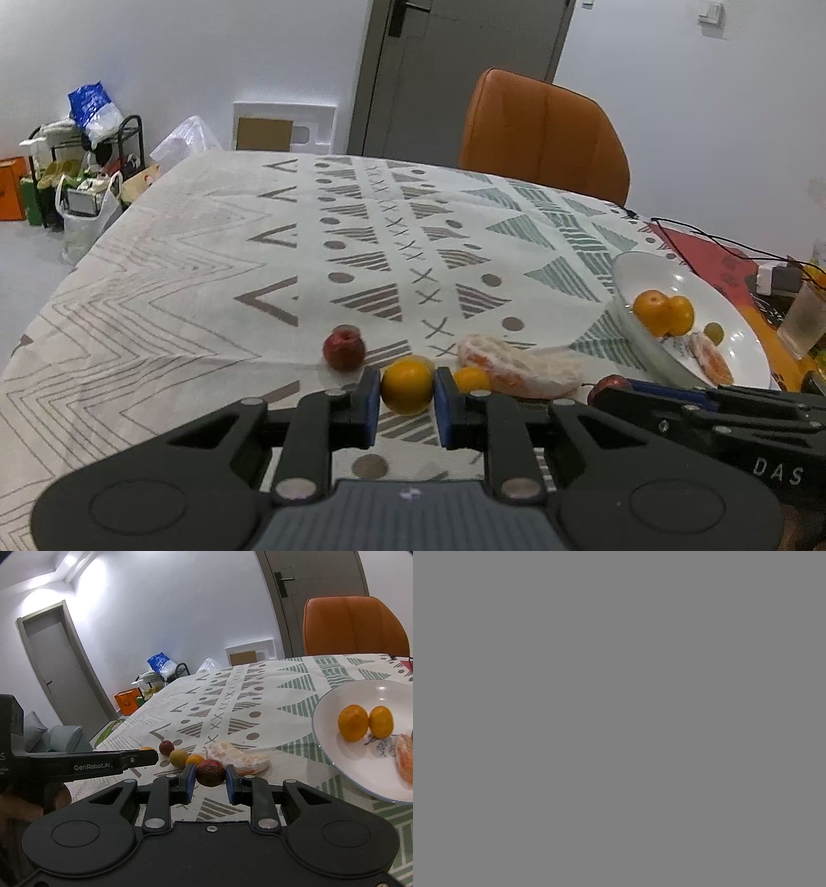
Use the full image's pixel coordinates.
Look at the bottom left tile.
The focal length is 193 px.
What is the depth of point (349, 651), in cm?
56.4
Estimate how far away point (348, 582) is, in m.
0.94
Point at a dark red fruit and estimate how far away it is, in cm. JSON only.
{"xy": [210, 772], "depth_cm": 13.0}
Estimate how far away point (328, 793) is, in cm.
15.4
